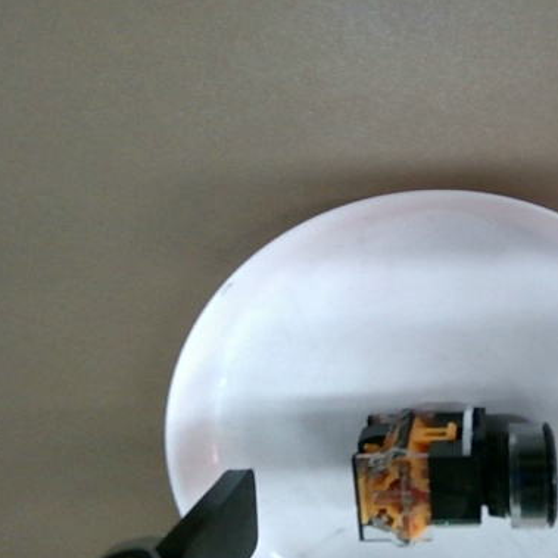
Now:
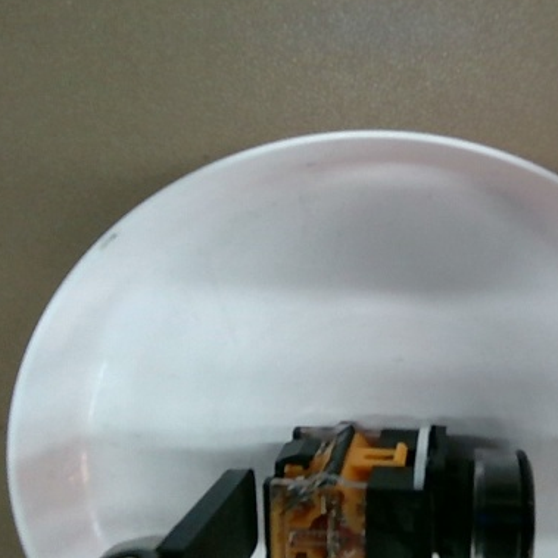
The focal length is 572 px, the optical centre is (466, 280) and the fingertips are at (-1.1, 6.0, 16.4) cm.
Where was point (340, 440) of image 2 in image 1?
[404, 423]
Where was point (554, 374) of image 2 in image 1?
out of view
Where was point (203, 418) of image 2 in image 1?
[298, 412]
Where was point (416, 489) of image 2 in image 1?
[465, 455]
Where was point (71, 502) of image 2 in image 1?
[208, 481]
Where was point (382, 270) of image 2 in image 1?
[425, 289]
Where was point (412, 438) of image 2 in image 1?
[459, 418]
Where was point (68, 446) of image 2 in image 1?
[203, 440]
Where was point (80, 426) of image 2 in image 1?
[210, 425]
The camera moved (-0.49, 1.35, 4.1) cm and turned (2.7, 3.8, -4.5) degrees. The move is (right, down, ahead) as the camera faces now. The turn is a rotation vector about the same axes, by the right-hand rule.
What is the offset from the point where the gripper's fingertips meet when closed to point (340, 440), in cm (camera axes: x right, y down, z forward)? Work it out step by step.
Same point in image 1: (404, 423)
Lens distortion: small
Corrected for the turn = (404, 423) rotated by (-2.7, -3.8, 4.5) degrees = (352, 447)
Parallax in x = 352 − 340 = 12 px
Pixels from centre = 352 − 466 = -114 px
Depth = (focal length × move right − pixels from centre × move ahead) ÷ parallax = (572 × (-0.49) − (-114) × 4.1) ÷ 12 = (-280.28 − (-467.4)) ÷ 12 = 187.12 ÷ 12 = 15.6 cm
Right of the camera = (x − centre x) × depth ÷ focal length = (340 − 466) × 15.6 ÷ 572 = -3.4 cm
Down from the camera = (y − centre y) × depth ÷ focal length = (440 − 280) × 15.6 ÷ 572 = 4.4 cm
From the fingertips = (right, down, depth) − fingertips = (-3.4, 4.4, 15.6) − (-1.1, 6.0, 16.4) = (-2.3, -1.6, -0.8) cm
Would closing now pinch that exact spot? maybe
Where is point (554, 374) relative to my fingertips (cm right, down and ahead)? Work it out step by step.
Same point in image 1: out of view, so can't triangulate
Estimated depth ≈ 16.3 cm
Right of the camera = (x − centre x) × depth ÷ focal length = (554 − 466) × 16.3 ÷ 572 = 2.5 cm
Down from the camera = (y − centre y) × depth ÷ focal length = (374 − 280) × 16.3 ÷ 572 = 2.7 cm
From the fingertips = (right, down, depth) − fingertips = (2.5, 2.7, 16.3) − (-1.1, 6.0, 16.4) = (3.6, -3.3, -0.1) cm
Would closing now pinch that exact spot? no
